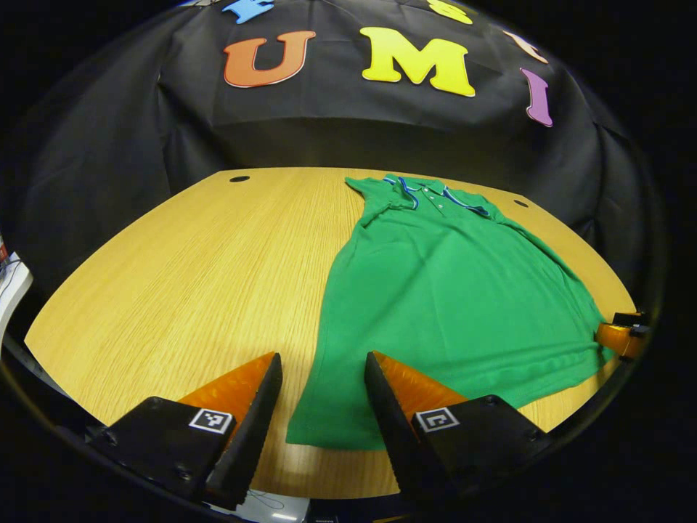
Give the depth of the green shirt near column 445, row 305 relative to the camera.
=> 20.2 cm
How far from the camera would you say the desk near column 191, row 276 is?
=> 20.9 cm
Which object lies further away from the lens, the spot at pixel column 343, row 188 or the spot at pixel column 273, row 207?
=> The spot at pixel column 343, row 188
Depth of the spot at pixel column 232, row 267 from the viewer?
=> 22.8 cm
